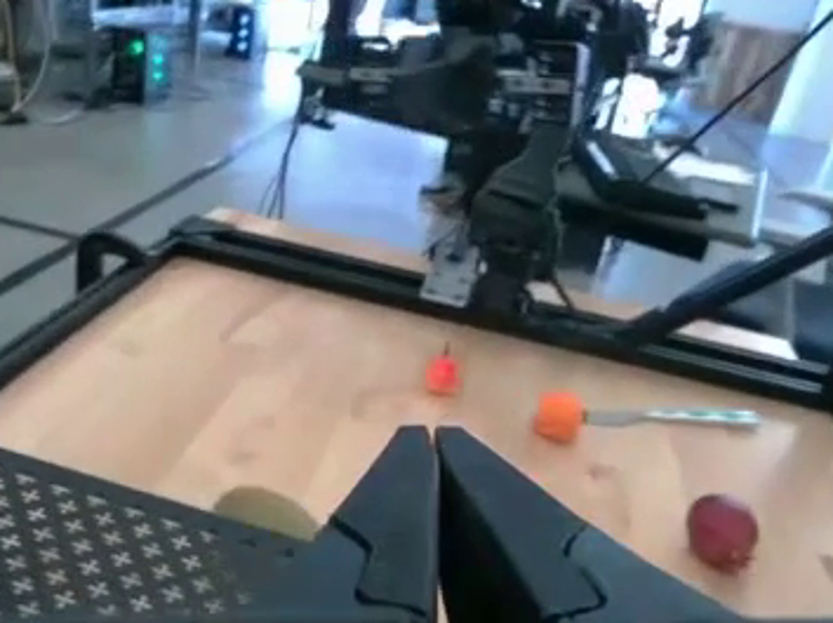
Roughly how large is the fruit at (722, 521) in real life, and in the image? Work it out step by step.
Real size ≈ 5.2 cm
Edge pixels: (722, 494), (722, 570)
Size in pixels = 570 − 494 = 76 px
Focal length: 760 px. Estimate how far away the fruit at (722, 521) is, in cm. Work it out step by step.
Distance from the camera = focal length × real size ÷ size in pixels = 760 × 5.2 ÷ 76 = 52.0 cm
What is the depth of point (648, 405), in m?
0.73
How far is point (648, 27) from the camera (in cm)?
82.0
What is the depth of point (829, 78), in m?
4.58
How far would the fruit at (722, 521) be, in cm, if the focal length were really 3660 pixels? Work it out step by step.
Distance from the camera = focal length × real size ÷ size in pixels = 3660 × 5.2 ÷ 76 = 250.4 cm
